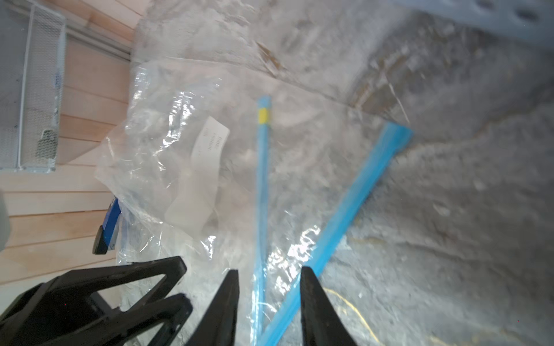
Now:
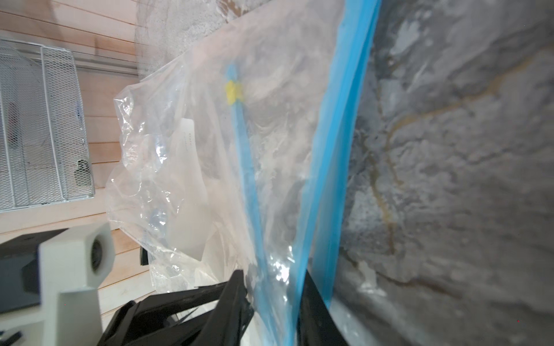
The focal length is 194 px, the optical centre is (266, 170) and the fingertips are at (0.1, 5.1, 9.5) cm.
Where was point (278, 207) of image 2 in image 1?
[287, 200]
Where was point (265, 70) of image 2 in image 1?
[292, 109]
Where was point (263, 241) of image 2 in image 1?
[267, 225]
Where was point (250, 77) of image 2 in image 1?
[279, 110]
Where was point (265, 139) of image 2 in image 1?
[284, 152]
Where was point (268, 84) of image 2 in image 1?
[293, 118]
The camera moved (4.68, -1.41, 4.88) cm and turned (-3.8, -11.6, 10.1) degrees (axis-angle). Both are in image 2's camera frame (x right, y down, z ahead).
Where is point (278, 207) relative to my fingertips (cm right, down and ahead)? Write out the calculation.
Match in image 1: (287, 200)
Lens distortion: small
Without the rotation = (287, 200) rotated by (3.8, 11.6, -10.1) degrees = (332, 180)
Shift in x = 332 − 278 = 54 px
Pixels from centre = 332 − 266 = 66 px
Depth = (focal length × move right − pixels from centre × move ahead) / shift = (194 × 4.68 − 66 × 4.88) / 54 = (907.92 − 322.08) / 54 = 585.84 / 54 = 10.8 cm
Right of the camera ≈ 0.7 cm
Down from the camera ≈ 1.9 cm
From the fingertips = (right, down, depth) − fingertips = (0.7, 1.9, 10.8) − (0.1, 5.1, 9.5) = (0.6, -3.2, 1.3) cm
Between the fingers? no
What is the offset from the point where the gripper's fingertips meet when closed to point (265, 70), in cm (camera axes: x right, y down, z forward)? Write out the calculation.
Match in image 1: (292, 109)
Lens distortion: small
Without the rotation = (292, 109) rotated by (3.8, 11.6, -10.1) degrees = (321, 84)
Shift in x = 321 − 265 = 56 px
Pixels from centre = 321 − 266 = 55 px
Depth = (focal length × move right − pixels from centre × move ahead) / shift = (194 × 4.68 − 55 × 4.88) / 56 = (907.92 − 268.4) / 56 = 639.52 / 56 = 11.4 cm
Right of the camera ≈ 0.0 cm
Down from the camera ≈ -5.5 cm
From the fingertips = (right, down, depth) − fingertips = (0.0, -5.5, 11.4) − (0.1, 5.1, 9.5) = (-0.1, -10.6, 1.9) cm
Between the fingers? no
